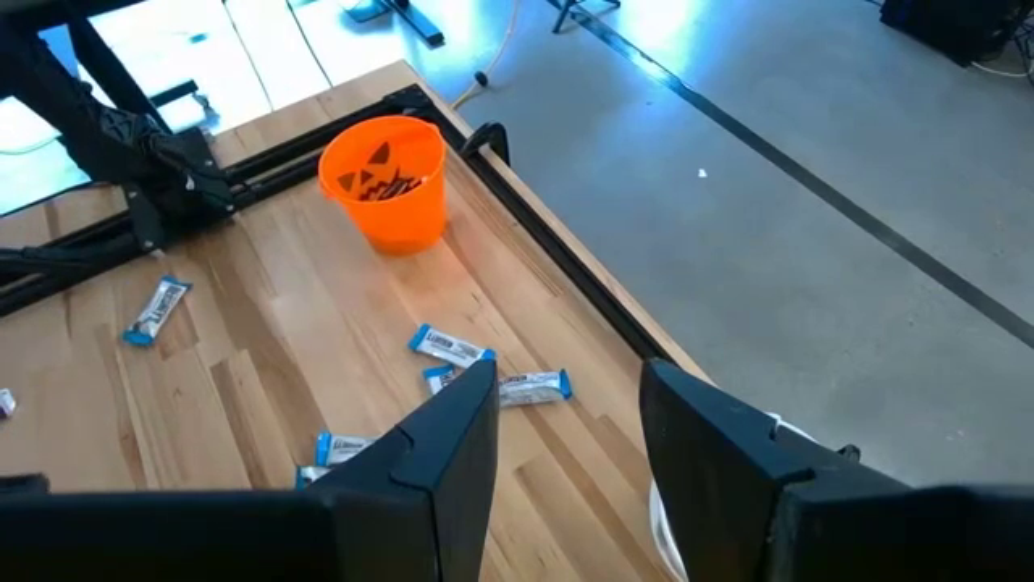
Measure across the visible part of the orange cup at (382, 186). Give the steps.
Physical size: about 16.8 cm
Edges: (382, 117), (382, 251)
Apparent size = 251 - 117 = 134 px
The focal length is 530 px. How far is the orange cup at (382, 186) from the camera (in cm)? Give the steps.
Depth = focal length * physical size / apparent size = 530 * 16.8 / 134 = 66.4 cm
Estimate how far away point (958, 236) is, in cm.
172.4
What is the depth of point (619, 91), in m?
2.229
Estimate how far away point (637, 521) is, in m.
0.486
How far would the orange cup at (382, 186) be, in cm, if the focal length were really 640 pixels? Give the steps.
Depth = focal length * physical size / apparent size = 640 * 16.8 / 134 = 80.2 cm
